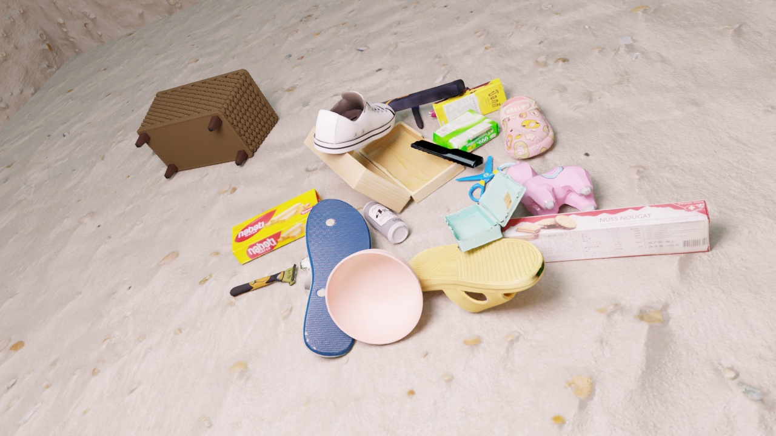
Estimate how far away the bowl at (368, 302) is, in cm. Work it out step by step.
Opposite edges: (324, 296), (423, 296)
Physical size across the line of sight ≈ 15.2 cm
Size in pixels = 423 - 324 = 99 px
Focal length ≈ 560 px
Depth = focal length * physical size / size in pixels = 560 * 15.2 / 99 = 86.0 cm
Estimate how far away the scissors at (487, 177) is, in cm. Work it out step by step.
Opposite edges: (512, 162), (474, 201)
Physical size across the line of sight ≈ 10.1 cm
Size in pixels = sqrt((512 - 474)^2 + (201 - 162)^2) = 54 px
Depth = focal length * physical size / size in pixels = 560 * 10.1 / 54 = 104.7 cm
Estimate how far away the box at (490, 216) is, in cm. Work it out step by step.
Opposite edges: (458, 246), (525, 187)
Physical size across the line of sight ≈ 14.3 cm
Size in pixels = sqrt((525 - 458)^2 + (246 - 187)^2) = 89 px
Depth = focal length * physical size / size in pixels = 560 * 14.3 / 89 = 90.0 cm
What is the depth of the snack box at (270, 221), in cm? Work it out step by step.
Opposite edges: (231, 243), (320, 200)
Physical size across the line of sight ≈ 20.5 cm
Size in pixels = sqrt((320 - 231)^2 + (243 - 200)^2) = 99 px
Depth = focal length * physical size / size in pixels = 560 * 20.5 / 99 = 116.0 cm
